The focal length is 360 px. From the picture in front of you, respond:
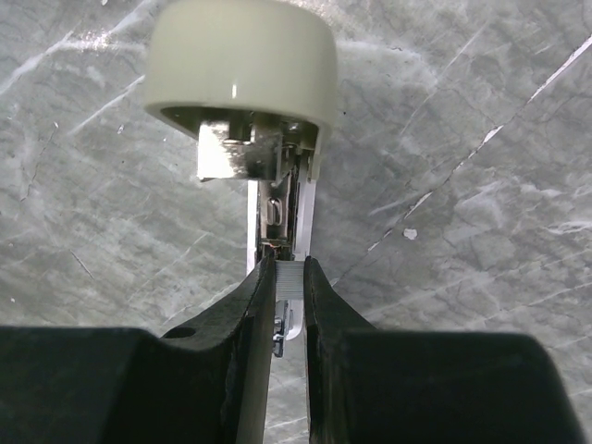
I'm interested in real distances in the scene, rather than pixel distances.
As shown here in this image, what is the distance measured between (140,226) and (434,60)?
0.154m

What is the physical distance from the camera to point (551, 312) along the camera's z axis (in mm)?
191

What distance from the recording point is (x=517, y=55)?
145mm

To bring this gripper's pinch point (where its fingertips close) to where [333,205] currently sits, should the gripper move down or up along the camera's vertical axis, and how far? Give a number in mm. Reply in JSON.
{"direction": "up", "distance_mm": 25}

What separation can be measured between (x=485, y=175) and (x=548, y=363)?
0.489ft

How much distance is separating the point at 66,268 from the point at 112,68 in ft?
0.353

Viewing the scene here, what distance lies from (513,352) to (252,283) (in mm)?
86

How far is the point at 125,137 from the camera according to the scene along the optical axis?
0.537 ft

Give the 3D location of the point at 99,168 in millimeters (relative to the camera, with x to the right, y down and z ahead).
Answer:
(-95, -24, 170)

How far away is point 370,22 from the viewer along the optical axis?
143mm

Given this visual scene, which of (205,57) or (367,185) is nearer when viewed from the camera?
(205,57)

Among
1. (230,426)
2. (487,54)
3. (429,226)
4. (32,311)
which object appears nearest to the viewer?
(230,426)

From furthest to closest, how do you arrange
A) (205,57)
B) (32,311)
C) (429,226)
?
(32,311) > (429,226) > (205,57)

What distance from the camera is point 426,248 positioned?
0.179m

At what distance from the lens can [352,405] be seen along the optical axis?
31mm

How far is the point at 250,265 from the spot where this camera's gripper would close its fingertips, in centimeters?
3.1

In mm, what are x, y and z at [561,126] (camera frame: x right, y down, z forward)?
(112, -40, 155)

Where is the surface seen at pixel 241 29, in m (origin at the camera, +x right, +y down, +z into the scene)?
(-0.007, -0.024, 0.045)

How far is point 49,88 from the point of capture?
0.515 ft

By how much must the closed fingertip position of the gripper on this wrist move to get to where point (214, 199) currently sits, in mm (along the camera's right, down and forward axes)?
(-37, -28, 24)

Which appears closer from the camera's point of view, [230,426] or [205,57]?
[205,57]

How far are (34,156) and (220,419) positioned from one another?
0.548 feet

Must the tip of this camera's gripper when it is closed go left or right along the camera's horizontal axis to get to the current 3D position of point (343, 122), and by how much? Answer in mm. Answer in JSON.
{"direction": "right", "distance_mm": 23}

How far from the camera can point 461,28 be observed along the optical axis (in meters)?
0.143

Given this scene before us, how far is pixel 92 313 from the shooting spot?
0.663ft

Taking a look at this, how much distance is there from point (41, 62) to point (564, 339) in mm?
290

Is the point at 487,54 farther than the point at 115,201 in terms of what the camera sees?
No
